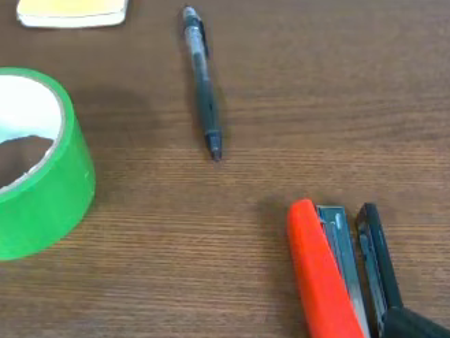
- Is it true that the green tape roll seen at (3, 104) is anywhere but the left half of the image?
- No
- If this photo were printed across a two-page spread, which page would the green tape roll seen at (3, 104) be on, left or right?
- Left
